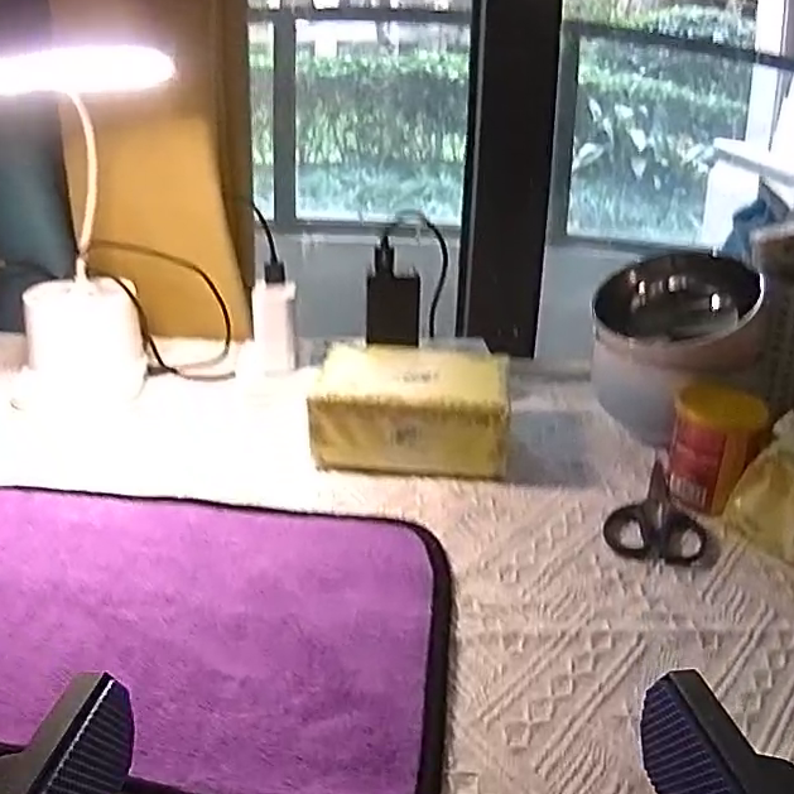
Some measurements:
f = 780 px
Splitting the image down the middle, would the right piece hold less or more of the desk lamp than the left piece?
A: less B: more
A

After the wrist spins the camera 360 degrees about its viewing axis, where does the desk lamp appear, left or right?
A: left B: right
A

